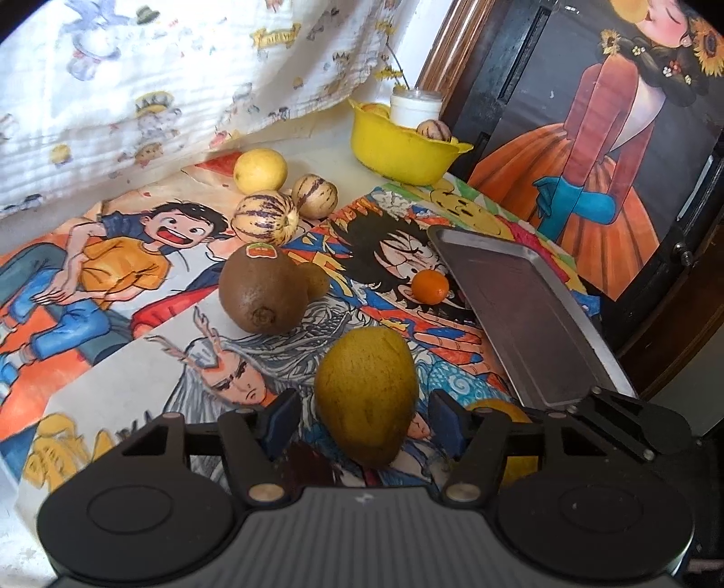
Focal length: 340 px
estimated 3D distance, the small orange at [430, 286] to the yellow-green fruit at [367, 398]	163 millimeters
closest between the yellow bowl and the metal tray	the metal tray
the yellow-green fruit width (real)	53 millimeters
the lemon distance to camera	310 millimeters
shallower of the cartoon-print cloth and the yellow-green fruit	the yellow-green fruit
further back: the small orange or the big kiwi	the small orange
the small orange grasp width	35 millimeters
